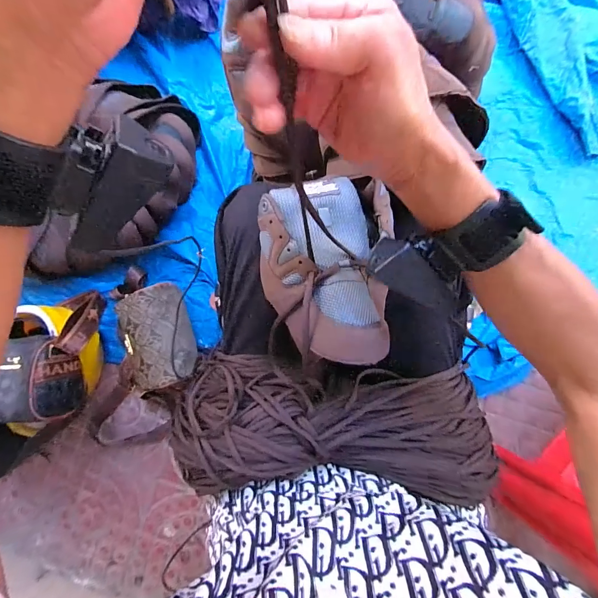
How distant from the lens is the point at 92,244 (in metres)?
0.736

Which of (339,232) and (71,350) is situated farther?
(71,350)

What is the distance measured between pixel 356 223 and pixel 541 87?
801 millimetres

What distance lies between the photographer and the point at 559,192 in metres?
0.786

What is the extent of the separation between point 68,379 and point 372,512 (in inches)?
23.34

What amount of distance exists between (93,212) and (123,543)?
727mm

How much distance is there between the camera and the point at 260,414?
14.30 inches

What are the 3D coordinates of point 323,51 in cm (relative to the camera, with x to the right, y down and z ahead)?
(1.1, -11.6, 16.1)

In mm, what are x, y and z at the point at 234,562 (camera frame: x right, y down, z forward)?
(-45, 185, 241)

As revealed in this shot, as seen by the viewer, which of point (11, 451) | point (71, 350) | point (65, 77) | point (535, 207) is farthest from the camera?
point (535, 207)

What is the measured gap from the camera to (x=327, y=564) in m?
0.242

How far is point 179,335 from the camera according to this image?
713mm

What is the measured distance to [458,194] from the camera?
200mm

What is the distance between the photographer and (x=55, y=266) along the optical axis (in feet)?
2.424

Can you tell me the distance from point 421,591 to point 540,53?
1.046m

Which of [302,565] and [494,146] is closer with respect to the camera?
[302,565]

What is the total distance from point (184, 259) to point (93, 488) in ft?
1.883

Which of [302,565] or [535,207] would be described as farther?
[535,207]

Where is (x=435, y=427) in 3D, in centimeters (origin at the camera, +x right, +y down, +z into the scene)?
(15.2, 14.3, 38.4)

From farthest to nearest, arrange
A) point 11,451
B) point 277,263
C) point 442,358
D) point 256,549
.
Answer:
point 11,451 → point 442,358 → point 277,263 → point 256,549

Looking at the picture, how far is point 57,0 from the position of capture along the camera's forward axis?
0.106 m

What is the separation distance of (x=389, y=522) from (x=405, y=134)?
0.280 meters

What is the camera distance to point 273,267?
0.329m
